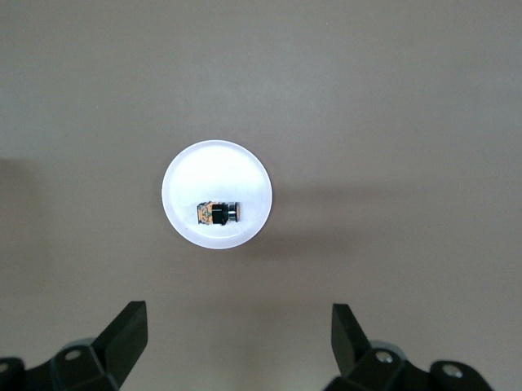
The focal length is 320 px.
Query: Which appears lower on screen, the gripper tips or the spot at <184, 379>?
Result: the spot at <184, 379>
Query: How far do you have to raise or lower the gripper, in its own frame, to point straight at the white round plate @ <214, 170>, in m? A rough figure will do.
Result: up by 0.06 m
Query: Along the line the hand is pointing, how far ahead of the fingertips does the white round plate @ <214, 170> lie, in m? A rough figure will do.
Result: about 0.38 m
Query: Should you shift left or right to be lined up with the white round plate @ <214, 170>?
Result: left
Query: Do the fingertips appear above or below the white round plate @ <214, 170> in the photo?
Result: below
